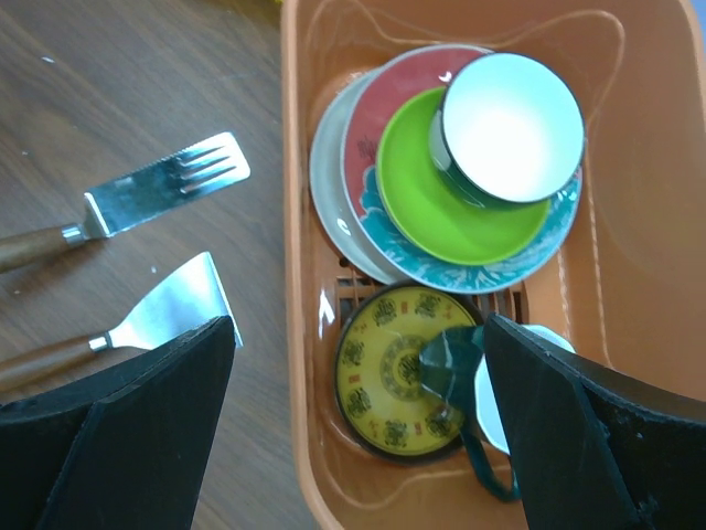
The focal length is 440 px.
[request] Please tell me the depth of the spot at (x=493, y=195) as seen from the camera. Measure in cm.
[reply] ~30 cm
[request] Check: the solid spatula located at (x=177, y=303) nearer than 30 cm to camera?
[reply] no
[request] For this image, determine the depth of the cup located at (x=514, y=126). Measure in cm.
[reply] ~31 cm
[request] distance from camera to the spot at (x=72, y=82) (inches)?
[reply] ~15 in
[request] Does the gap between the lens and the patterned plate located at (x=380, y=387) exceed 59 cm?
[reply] no
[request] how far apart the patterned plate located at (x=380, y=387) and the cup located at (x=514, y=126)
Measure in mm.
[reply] ~225 mm
